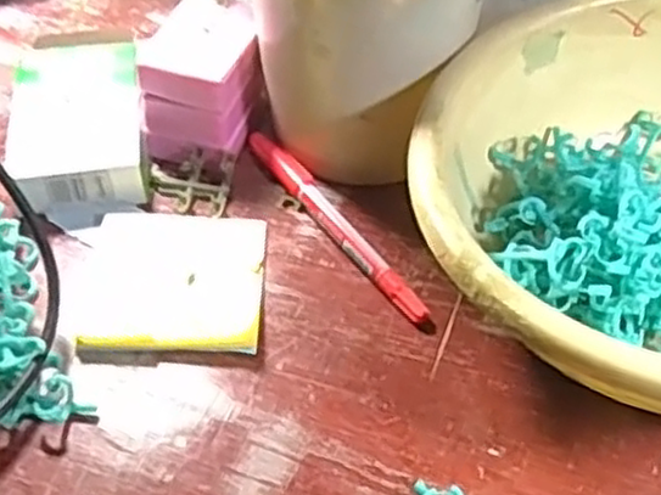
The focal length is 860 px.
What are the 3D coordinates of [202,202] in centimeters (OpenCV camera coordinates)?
(-6.2, -2.2, 41.9)

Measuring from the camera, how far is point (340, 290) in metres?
0.388

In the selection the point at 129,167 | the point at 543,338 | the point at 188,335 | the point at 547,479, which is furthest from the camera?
the point at 129,167

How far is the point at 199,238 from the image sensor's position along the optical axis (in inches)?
15.93

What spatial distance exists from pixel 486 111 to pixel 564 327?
0.466 ft

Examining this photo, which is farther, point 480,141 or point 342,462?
point 480,141

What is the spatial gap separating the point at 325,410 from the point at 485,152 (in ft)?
0.473

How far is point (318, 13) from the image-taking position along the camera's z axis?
0.360 metres

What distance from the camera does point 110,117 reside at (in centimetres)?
42.7

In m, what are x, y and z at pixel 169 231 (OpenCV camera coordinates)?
(-0.075, -0.007, 0.407)

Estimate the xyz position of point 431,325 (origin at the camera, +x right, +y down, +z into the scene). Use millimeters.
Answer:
(44, 34, 372)

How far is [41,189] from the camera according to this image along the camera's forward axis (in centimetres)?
40.5

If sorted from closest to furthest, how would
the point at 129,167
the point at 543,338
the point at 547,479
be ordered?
the point at 543,338 < the point at 547,479 < the point at 129,167

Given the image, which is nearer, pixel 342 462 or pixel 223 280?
pixel 342 462

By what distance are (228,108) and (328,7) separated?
0.283ft

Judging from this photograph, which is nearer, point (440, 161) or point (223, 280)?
point (440, 161)

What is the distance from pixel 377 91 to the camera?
0.387 m

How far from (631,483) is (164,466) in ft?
0.576

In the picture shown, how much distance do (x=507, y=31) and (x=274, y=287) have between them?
15.8cm

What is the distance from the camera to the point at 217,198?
1.383 ft

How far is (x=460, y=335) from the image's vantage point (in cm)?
37.0

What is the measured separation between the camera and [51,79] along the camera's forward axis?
0.442 metres
